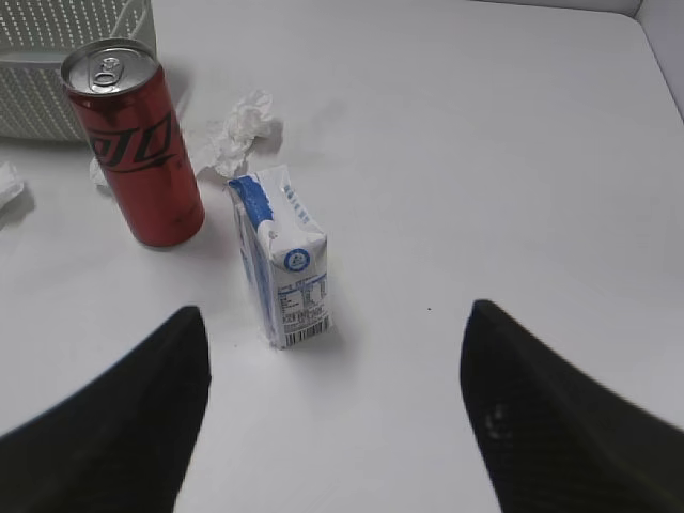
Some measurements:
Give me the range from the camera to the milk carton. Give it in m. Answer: About 0.273 metres
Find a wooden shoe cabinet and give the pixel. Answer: No wooden shoe cabinet in view, so I can't say.
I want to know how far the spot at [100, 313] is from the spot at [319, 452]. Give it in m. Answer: About 0.177 metres
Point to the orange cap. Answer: This image doesn't seem to have an orange cap in it.
